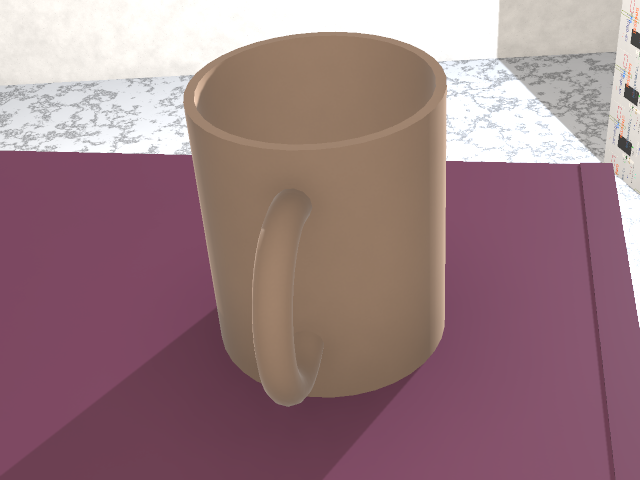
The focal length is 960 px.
Q1. Could you check which is nearer to the camera, point [314, 293] or point [503, 36]?
A1. point [314, 293]

Q2. How far are point [314, 293] and the mug seen at [341, 201] from each other?
A2. 3.1 cm

Q3. Find the distance between the mug seen at [341, 201] and the camera.
A3. 24.9 cm

Q4. Taking 22 cm as the threshold, is point [333, 365] beyond it from the camera? Yes or no?
A4. yes

Q5. Range to point [208, 279]?
A5. 34.0 cm

